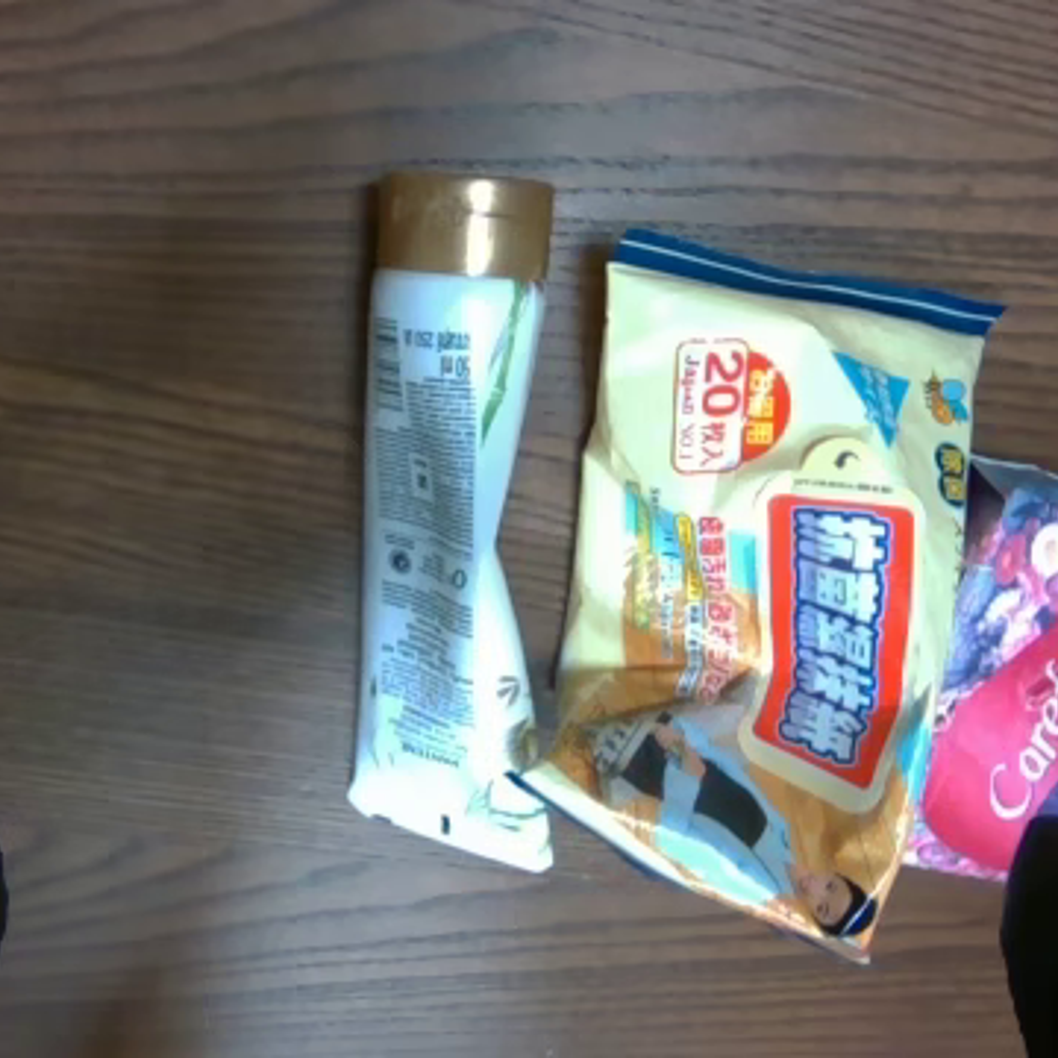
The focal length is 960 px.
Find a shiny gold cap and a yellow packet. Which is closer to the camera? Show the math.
Shiny gold cap: at (462, 221), depth ≈ 24.5 cm
Yellow packet: at (774, 459), depth ≈ 27.7 cm
Compare the depths: 24.5 < 27.7
Answer: shiny gold cap
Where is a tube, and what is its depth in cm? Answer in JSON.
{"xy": [448, 724], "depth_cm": 28.9}
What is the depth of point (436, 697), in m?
0.288
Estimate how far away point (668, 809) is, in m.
0.274
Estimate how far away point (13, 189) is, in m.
0.274
